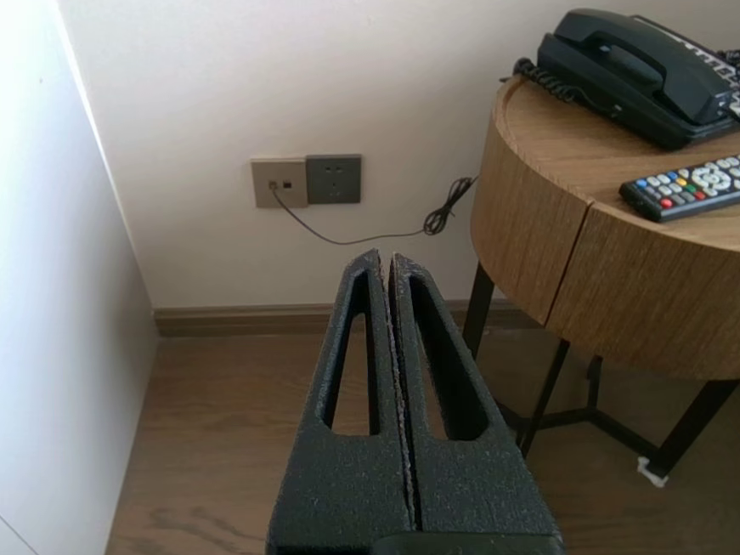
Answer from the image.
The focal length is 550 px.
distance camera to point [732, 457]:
105.1 centimetres
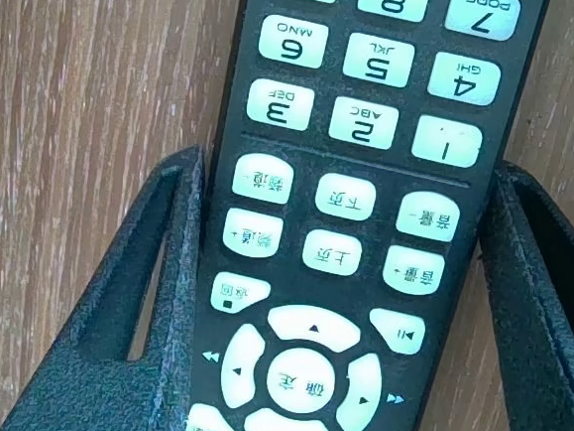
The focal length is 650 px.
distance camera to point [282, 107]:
11.1 centimetres
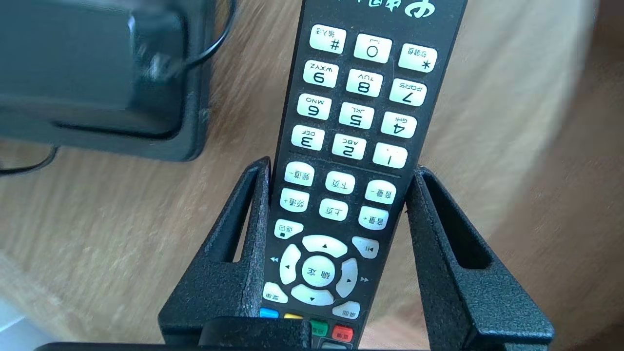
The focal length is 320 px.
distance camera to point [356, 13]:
9.9 centimetres
